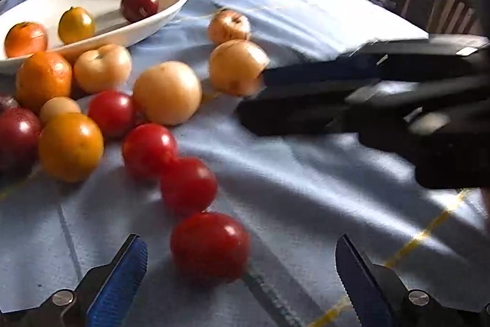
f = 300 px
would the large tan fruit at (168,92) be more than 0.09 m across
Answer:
no
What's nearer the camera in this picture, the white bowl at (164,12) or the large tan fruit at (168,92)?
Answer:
large tan fruit
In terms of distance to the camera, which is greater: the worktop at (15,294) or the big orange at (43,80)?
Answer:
big orange
